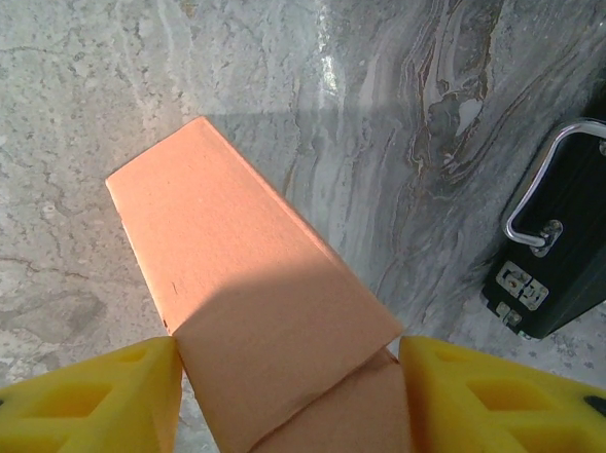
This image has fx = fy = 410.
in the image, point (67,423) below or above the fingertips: below
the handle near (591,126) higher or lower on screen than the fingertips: higher
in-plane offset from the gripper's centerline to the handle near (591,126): right: 20.0 cm, then up: 0.6 cm
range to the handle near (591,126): 26.3 cm
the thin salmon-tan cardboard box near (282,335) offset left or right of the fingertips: left: 0.1 cm
